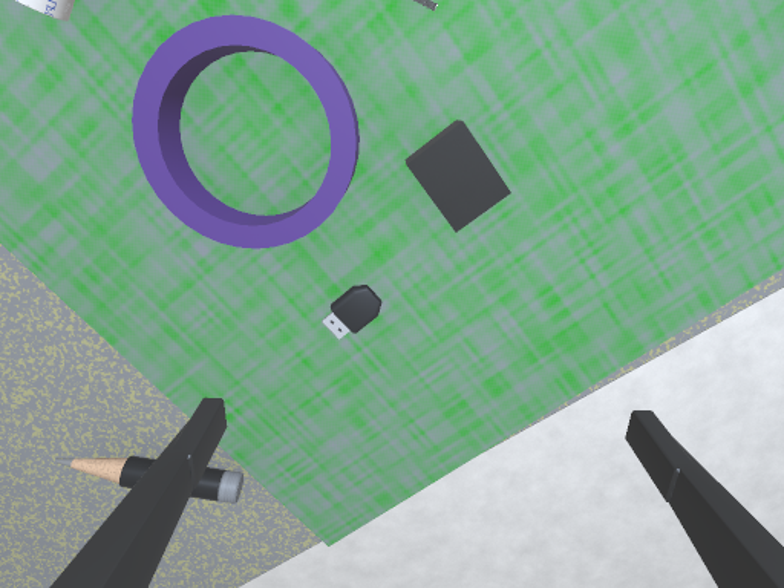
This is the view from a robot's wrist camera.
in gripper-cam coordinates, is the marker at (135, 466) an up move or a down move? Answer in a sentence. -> In the wrist camera image, pointing straight at the marker at (135, 466) requires the gripper to move down.
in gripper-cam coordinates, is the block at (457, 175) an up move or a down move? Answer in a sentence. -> In the wrist camera image, pointing straight at the block at (457, 175) requires the gripper to move up.
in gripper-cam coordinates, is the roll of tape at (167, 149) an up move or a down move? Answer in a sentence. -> In the wrist camera image, pointing straight at the roll of tape at (167, 149) requires the gripper to move up.
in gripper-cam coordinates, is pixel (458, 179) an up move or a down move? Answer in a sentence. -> In the wrist camera image, pointing straight at pixel (458, 179) requires the gripper to move up.
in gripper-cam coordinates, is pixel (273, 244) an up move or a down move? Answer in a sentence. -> In the wrist camera image, pointing straight at pixel (273, 244) requires the gripper to move up.
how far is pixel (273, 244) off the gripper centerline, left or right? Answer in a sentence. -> The lateral shift required before the jaws line up with pixel (273, 244) is 6.6cm to the left.
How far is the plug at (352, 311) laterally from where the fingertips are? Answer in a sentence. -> The sideways correction needed to align the end effector with the plug at (352, 311) is 3.1cm to the left.
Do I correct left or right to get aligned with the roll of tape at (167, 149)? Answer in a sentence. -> In this image, the roll of tape at (167, 149) sits on the gripper's left.
